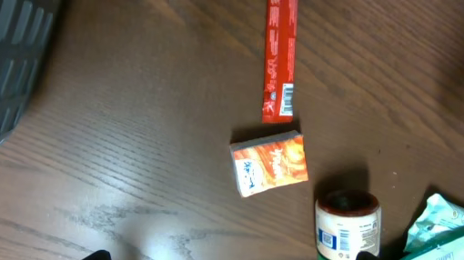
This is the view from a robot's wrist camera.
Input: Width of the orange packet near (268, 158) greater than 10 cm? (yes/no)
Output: no
